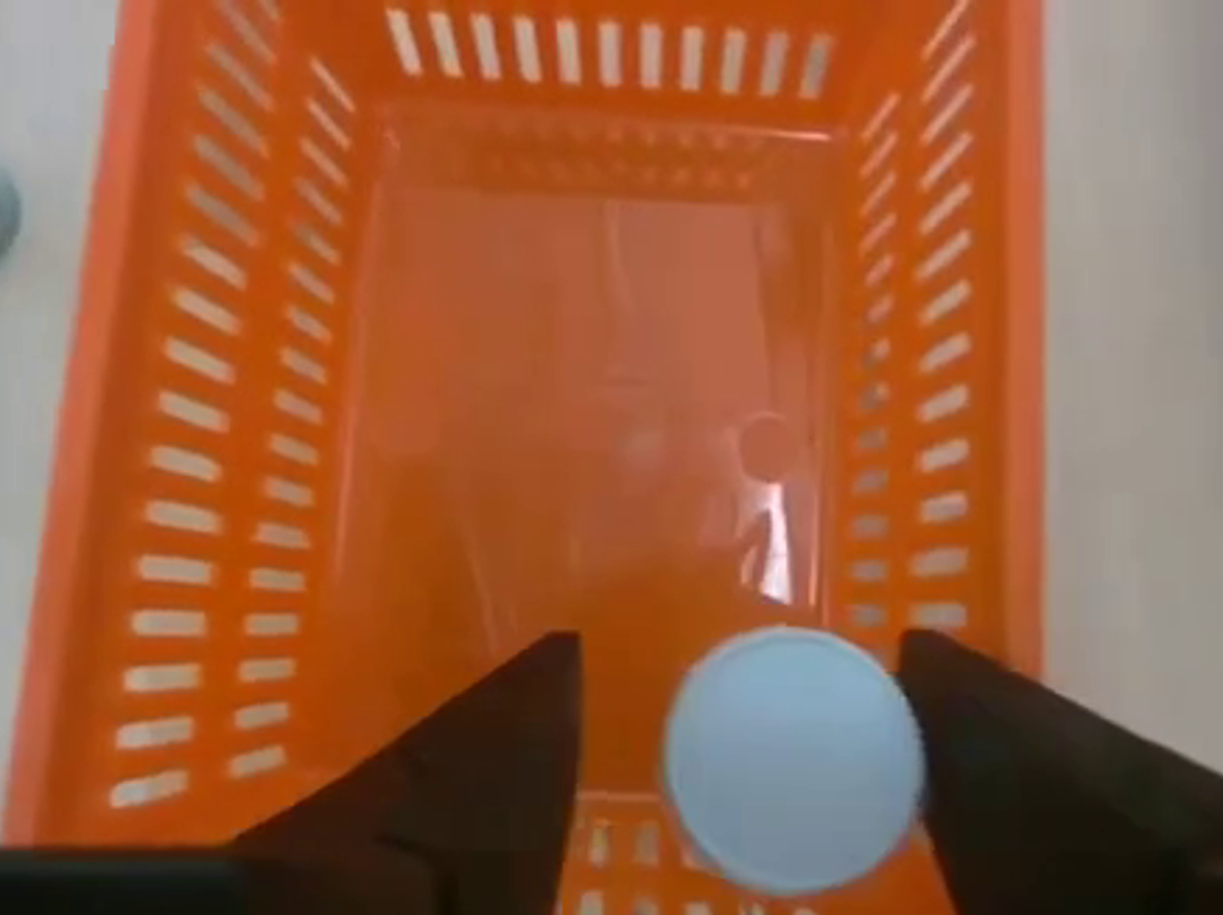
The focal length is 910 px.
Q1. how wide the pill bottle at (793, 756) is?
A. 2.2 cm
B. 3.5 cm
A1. A. 2.2 cm

